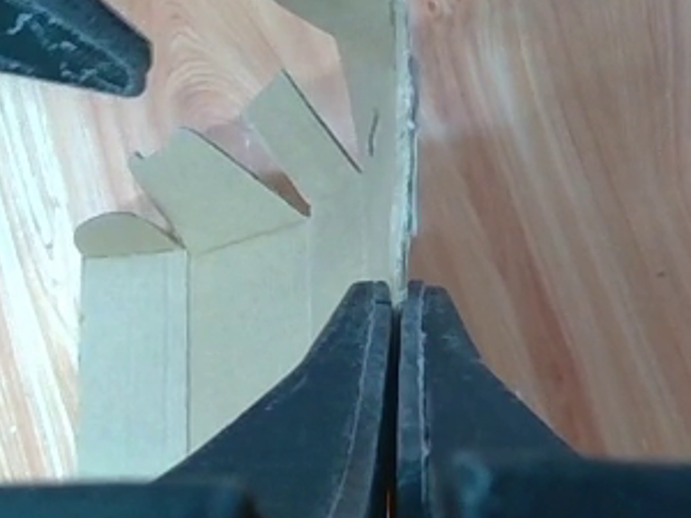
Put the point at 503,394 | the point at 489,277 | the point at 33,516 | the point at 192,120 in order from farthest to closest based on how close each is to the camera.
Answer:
the point at 192,120 → the point at 489,277 → the point at 503,394 → the point at 33,516

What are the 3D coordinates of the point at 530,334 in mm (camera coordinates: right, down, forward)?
(65, 26, 345)

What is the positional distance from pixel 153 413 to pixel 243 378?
4.8 cm

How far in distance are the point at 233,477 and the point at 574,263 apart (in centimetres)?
27.5

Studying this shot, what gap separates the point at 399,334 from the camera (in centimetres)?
12.1

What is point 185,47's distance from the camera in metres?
0.40

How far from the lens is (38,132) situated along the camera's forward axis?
16.66 inches

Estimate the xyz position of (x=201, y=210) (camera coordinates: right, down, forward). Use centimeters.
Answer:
(-5.5, -1.9, 38.2)

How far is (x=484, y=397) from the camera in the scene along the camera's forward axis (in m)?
0.10

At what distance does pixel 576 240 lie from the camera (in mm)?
339

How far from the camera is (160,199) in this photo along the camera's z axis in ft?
1.29

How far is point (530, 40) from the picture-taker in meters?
0.34

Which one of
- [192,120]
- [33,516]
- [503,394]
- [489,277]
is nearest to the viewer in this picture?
[33,516]

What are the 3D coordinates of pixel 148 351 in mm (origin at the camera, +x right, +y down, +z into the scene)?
(-76, 35, 394)

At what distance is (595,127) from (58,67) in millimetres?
225

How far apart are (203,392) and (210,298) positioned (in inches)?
1.39

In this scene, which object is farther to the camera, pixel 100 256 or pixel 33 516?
pixel 100 256

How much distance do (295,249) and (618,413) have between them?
12.6 cm

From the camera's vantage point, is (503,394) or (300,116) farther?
(300,116)

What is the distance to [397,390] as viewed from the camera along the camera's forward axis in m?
0.10

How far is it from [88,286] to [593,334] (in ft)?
0.67

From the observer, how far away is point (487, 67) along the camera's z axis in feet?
1.15
